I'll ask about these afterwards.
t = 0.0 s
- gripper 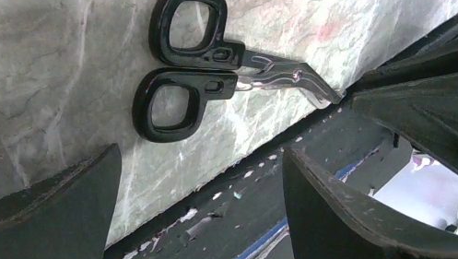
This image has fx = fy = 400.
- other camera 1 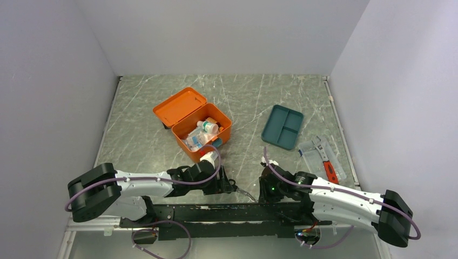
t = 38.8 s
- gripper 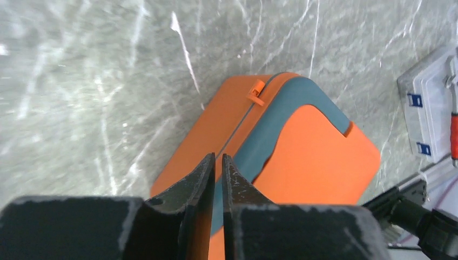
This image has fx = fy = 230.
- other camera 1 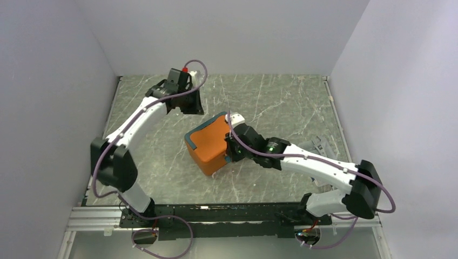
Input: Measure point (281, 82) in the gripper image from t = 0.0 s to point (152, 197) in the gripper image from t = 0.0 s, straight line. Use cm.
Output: 8.5
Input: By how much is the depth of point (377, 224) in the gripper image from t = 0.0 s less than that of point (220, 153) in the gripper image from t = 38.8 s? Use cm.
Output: 12.2
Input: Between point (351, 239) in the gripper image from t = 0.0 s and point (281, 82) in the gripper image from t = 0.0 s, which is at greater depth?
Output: point (281, 82) in the gripper image from t = 0.0 s
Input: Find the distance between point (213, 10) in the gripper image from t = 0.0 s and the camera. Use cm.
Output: 15.3
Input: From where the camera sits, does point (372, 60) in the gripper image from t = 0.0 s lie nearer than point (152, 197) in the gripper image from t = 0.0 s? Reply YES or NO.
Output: NO
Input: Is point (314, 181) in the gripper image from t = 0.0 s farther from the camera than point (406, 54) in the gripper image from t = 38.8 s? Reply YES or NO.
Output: NO
